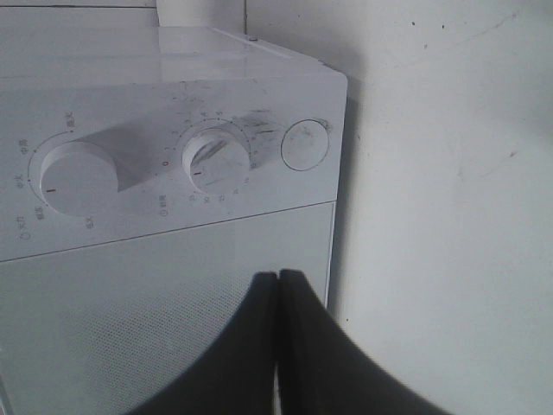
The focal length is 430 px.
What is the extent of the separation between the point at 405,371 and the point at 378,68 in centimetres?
19.9

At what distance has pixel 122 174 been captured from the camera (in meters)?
0.246

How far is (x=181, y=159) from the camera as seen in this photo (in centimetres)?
25.7

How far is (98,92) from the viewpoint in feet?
0.740

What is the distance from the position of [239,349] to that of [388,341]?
0.253 meters

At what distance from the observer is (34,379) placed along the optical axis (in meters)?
0.276

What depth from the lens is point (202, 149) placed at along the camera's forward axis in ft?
0.795

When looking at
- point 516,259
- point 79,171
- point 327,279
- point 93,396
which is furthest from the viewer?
point 327,279

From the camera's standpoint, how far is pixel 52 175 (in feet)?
0.714

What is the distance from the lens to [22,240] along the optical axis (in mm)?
241

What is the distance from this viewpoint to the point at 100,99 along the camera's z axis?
8.95 inches

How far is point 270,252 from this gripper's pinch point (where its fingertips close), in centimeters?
19.3

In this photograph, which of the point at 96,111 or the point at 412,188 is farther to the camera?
the point at 412,188

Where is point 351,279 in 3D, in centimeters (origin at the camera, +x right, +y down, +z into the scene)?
(5.9, 7.1, 34.1)

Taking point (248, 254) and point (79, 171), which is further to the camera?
point (248, 254)

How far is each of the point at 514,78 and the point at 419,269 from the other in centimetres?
12.3

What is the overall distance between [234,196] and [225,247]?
0.039m

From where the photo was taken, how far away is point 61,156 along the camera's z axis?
0.712ft

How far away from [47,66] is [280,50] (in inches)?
7.08

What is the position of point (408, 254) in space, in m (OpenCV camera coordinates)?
(0.083, 0.040, 0.271)

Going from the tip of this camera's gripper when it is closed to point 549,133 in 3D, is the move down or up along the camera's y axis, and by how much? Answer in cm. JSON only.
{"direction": "up", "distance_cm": 5.4}

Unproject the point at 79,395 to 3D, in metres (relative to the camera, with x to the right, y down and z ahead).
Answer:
(-0.132, 0.138, 0.292)

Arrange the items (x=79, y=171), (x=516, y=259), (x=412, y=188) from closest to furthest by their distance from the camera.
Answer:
(x=516, y=259)
(x=79, y=171)
(x=412, y=188)

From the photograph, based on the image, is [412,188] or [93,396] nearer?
[412,188]

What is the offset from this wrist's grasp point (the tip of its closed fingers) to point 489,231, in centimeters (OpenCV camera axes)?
(10.3, -1.1, 9.0)

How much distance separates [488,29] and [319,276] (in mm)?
212

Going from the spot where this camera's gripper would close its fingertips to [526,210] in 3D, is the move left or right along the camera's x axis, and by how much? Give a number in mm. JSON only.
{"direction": "right", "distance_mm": 109}
